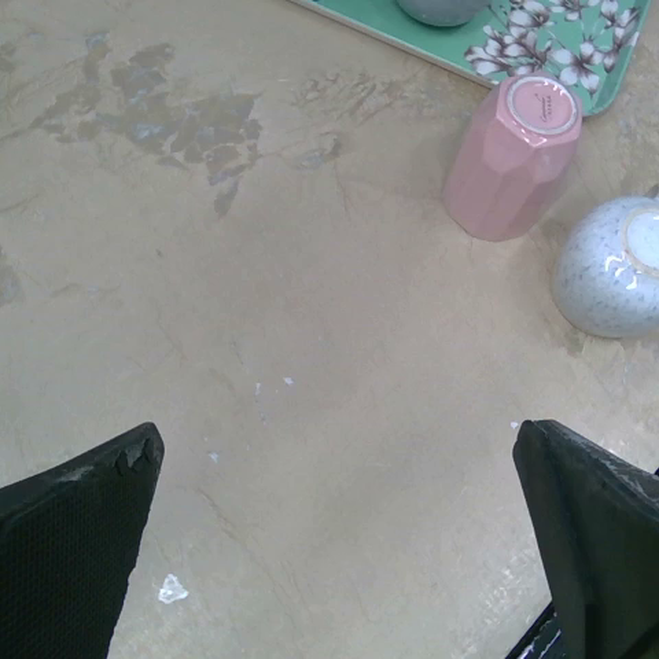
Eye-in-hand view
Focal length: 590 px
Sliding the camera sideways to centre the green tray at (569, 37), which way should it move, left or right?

Right

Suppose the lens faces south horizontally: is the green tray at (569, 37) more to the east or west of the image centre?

West

